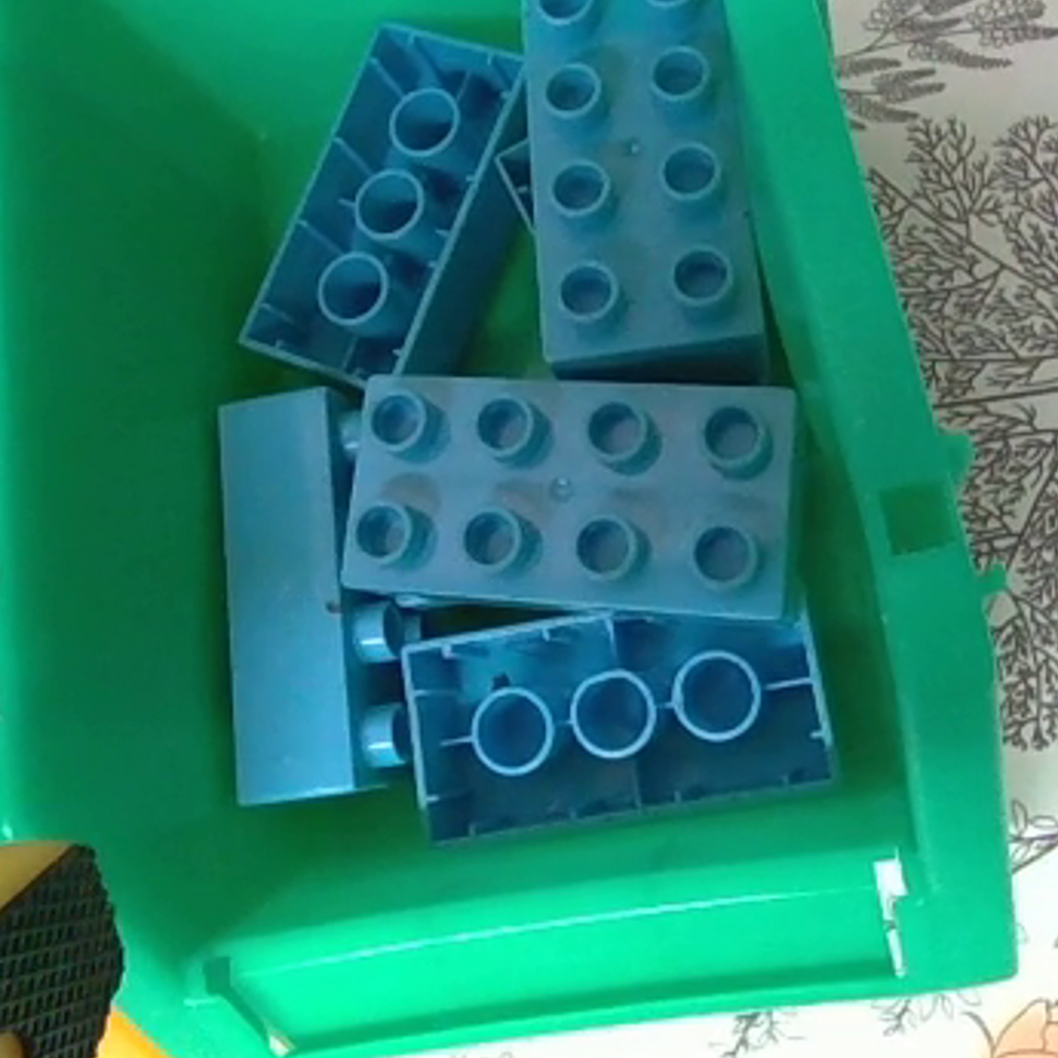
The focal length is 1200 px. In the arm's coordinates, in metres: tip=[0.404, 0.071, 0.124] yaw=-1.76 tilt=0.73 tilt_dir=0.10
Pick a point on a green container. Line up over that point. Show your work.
Green container: pixel (44, 161)
Spot straight below the gripper: (771, 830)
Error right in the picture ≈ -0.095 m
Error up in the picture ≈ 0.093 m
Picture right, in the arm's axes = (cos(yaw), sin(yaw)) = (cos(-1.76), sin(-1.76)) = (-0.188, -0.982)
Picture up, in the arm's axes = (-sin(yaw), cos(yaw)) = (0.982, -0.188)
Move = error right * picture right + error up * picture up = -0.095 * (-0.188, -0.982) + 0.093 * (0.982, -0.188) = (0.109, 0.076) m
Goal = tip + move = (0.404, 0.071) + (0.109, 0.076) = (0.513, 0.147) m
Length of the move = sqrt(0.109^2 + 0.076^2) = 0.133 m
Lined up already (within 0.02 m)? 0.133 >= 0.02, so no
